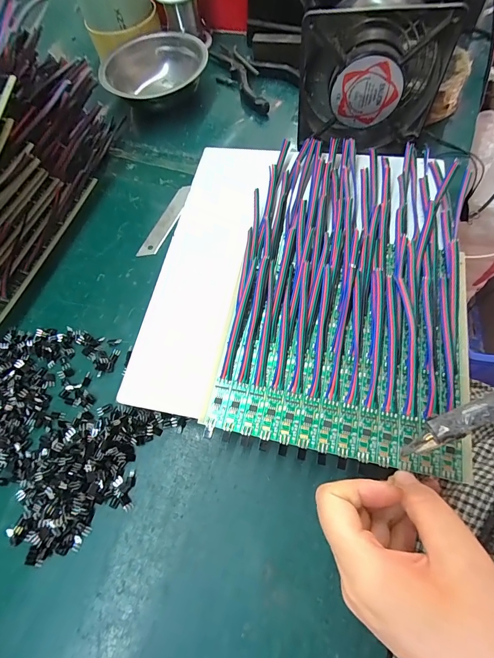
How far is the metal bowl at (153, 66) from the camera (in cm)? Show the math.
Opposite edges: (102, 86), (205, 45)
Actual size ≈ 13.7 cm
Size in the image = √((205 - 102)² + (86 - 45)²) = 111 px
Focal length ≈ 330 px
Depth = focal length · actual size / size in the image = 330 · 13.7 / 111 = 40.7 cm
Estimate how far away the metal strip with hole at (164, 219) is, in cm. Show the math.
Opposite edges: (189, 186), (143, 256)
Actual size ≈ 8.6 cm
Size in the image = √((189 - 143)² + (256 - 186)²) = 84 px
Depth = focal length · actual size / size in the image = 330 · 8.6 / 84 = 33.8 cm
